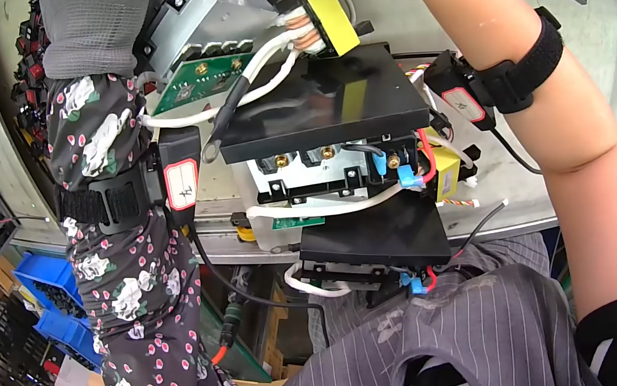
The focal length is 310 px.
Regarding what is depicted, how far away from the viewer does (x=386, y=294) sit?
37.8 centimetres

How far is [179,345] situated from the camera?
18.2 cm

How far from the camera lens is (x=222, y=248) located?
0.495 meters

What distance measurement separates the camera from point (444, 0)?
140mm

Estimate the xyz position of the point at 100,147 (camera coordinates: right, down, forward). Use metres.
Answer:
(-0.113, -0.022, 0.139)

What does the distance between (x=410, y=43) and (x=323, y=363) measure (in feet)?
1.001

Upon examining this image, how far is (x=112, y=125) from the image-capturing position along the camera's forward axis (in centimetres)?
14.1

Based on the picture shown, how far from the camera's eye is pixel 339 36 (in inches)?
8.64

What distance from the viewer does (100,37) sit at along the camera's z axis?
0.383ft

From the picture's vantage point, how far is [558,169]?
179 mm

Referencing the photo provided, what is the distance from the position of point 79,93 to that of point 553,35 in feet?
0.912

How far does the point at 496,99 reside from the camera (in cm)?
17.1

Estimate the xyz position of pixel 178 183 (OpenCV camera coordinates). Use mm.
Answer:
(-88, -6, 198)

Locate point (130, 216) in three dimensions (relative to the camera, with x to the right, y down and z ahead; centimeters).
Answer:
(-11.0, 1.6, 16.9)

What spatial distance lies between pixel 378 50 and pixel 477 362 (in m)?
0.276
